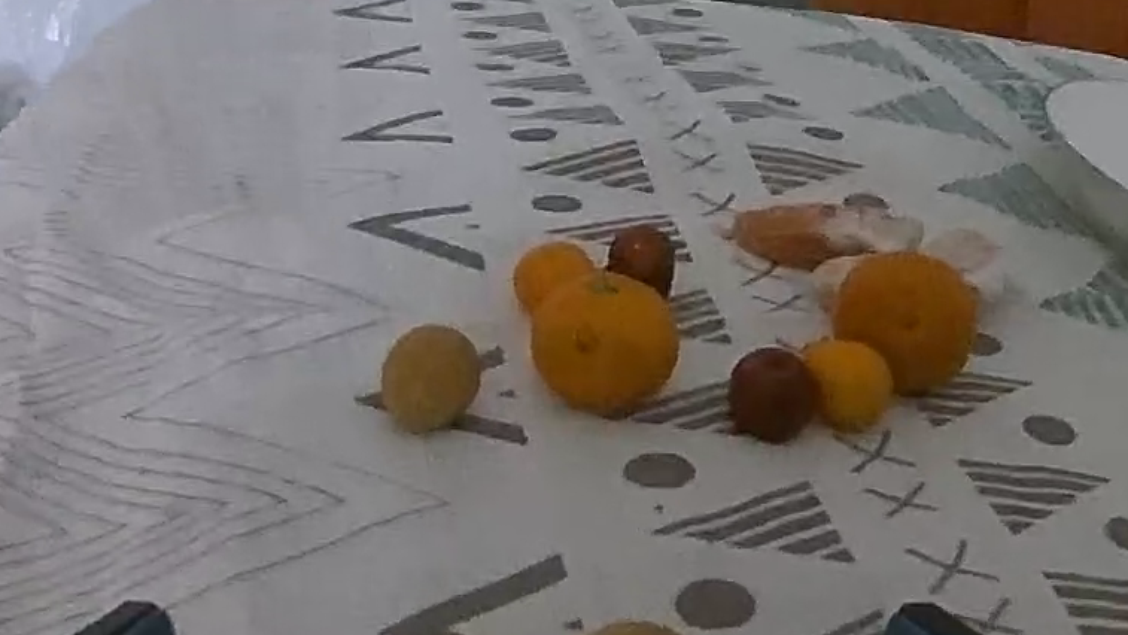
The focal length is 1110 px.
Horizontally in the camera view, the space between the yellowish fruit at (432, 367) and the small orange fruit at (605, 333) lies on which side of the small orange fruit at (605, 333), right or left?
left
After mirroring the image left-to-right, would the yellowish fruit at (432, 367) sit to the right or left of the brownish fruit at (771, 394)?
right
